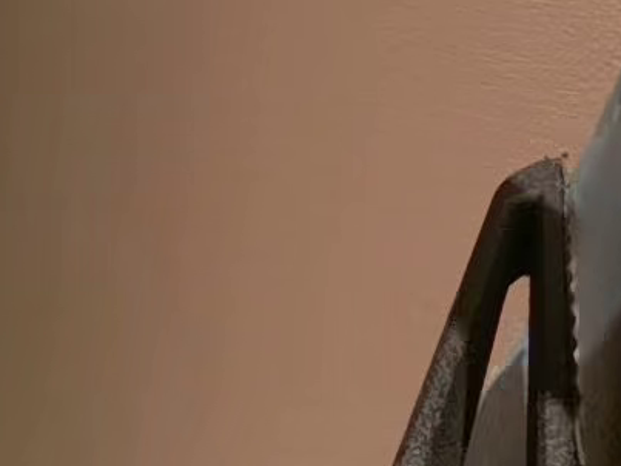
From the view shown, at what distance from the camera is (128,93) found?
39.9 centimetres

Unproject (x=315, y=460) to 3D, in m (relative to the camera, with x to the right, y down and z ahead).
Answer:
(0.003, 0.078, 0.346)

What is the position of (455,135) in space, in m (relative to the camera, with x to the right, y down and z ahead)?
(0.033, -0.022, 0.225)

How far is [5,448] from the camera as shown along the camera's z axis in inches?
34.30

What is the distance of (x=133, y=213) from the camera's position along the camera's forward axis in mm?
433

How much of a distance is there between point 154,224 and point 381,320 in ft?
0.52

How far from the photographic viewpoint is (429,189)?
241mm

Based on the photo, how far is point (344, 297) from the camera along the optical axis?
11.54 inches

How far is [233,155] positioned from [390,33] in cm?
10.6

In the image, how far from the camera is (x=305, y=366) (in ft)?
1.08

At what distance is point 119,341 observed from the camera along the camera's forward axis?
0.50 m

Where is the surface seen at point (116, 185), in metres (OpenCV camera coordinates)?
(-0.078, -0.019, 0.442)

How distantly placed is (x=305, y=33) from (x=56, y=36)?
21.2 cm

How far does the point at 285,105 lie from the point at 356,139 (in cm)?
3.7

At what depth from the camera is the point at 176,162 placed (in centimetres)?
37.5

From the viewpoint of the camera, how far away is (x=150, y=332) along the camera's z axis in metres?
0.46

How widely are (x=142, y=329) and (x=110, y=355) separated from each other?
0.07 meters
